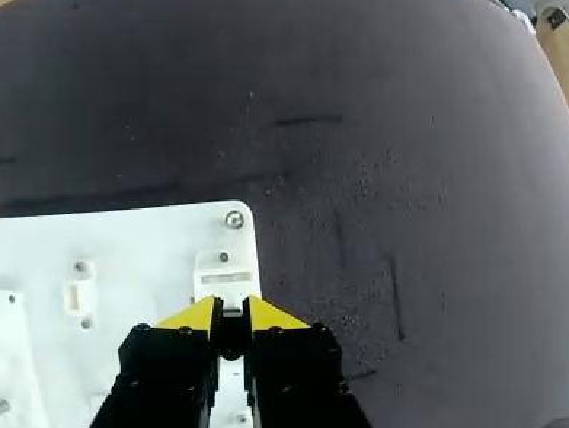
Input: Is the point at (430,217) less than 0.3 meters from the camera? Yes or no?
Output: Yes
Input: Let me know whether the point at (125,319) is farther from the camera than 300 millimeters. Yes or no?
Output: No
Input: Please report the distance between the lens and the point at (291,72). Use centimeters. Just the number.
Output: 18.7
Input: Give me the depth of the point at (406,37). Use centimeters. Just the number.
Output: 21.5
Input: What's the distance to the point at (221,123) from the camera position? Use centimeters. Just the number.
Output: 17.3
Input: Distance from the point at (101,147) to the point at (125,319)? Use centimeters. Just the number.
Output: 10.1
